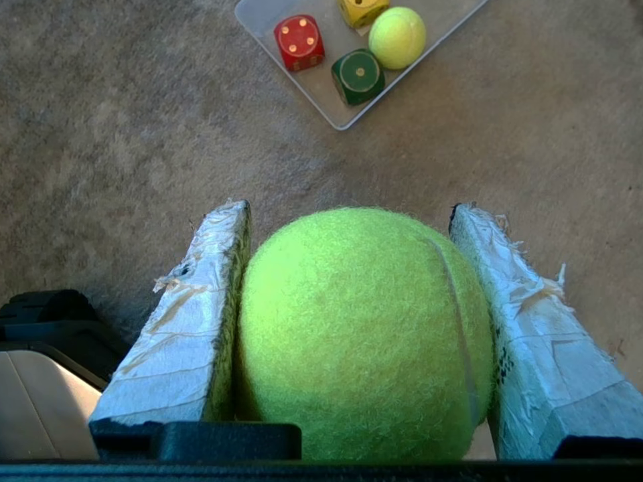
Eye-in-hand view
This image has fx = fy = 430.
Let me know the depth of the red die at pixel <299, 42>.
About 49.2 cm
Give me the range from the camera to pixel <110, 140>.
About 55.4 cm
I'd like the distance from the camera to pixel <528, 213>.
About 56.4 cm
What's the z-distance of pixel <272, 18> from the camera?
About 53.8 cm
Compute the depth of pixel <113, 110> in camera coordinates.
About 55.0 cm
